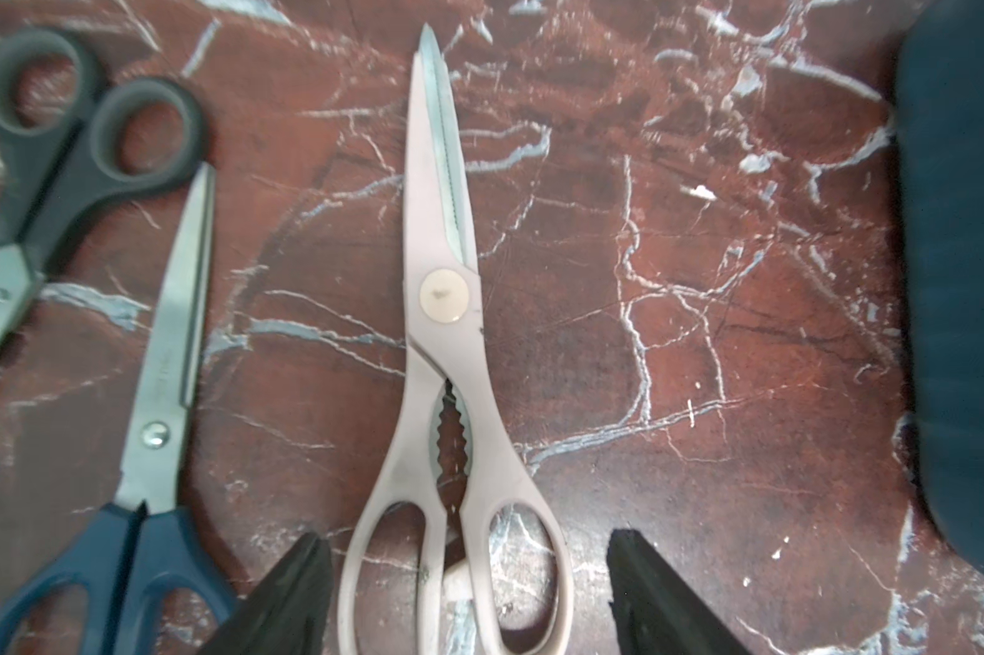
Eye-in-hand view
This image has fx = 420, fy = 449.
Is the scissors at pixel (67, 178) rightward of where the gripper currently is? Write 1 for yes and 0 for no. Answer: 0
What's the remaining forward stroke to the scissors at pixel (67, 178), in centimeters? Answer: 6.5
